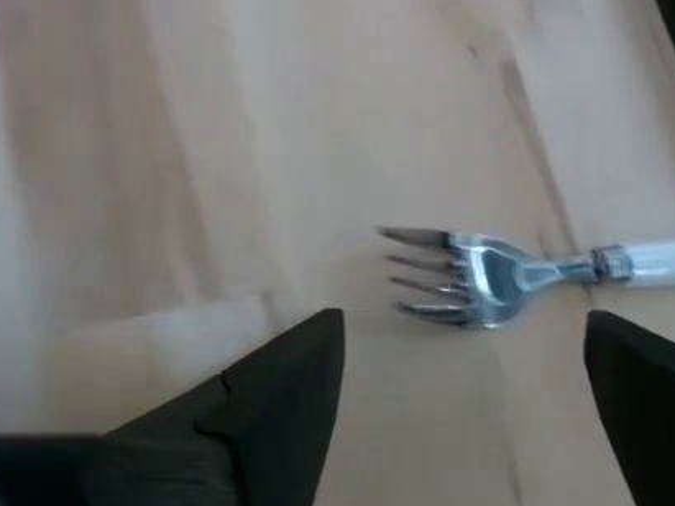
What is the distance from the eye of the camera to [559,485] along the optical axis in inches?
4.96

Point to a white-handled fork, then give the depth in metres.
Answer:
[573, 265], 0.145 metres

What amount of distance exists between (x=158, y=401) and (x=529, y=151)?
0.391 ft

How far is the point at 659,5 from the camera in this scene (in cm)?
20.8

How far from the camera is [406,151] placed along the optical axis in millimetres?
138

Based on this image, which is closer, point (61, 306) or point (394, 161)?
point (61, 306)

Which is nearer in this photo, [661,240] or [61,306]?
[61,306]

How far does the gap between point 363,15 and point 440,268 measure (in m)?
0.073

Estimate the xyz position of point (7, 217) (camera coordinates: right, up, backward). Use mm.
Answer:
(-57, 6, -101)

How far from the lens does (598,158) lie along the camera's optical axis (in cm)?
16.7

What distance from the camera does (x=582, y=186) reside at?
0.525 feet

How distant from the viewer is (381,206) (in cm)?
13.0

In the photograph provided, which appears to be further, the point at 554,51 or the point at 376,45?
the point at 554,51

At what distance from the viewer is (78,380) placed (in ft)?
0.321

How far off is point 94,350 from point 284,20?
0.288ft

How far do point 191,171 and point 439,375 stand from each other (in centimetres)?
7.0

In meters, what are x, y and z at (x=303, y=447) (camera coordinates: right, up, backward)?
(-0.005, -0.030, -0.084)

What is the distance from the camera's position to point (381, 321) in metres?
0.122
